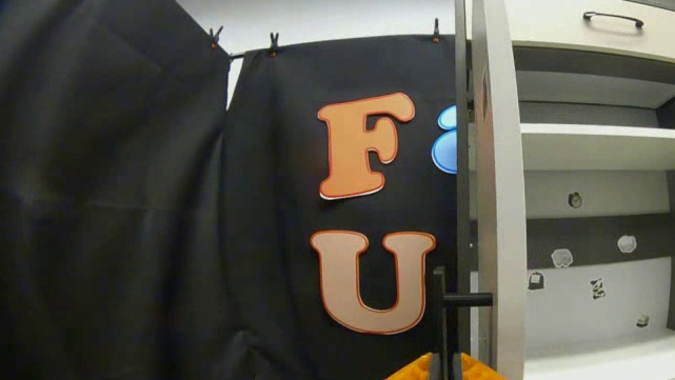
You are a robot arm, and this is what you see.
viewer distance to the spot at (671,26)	4.5 inches
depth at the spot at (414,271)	12.2 inches
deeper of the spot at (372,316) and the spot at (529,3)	the spot at (372,316)
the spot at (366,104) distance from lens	14.0 inches
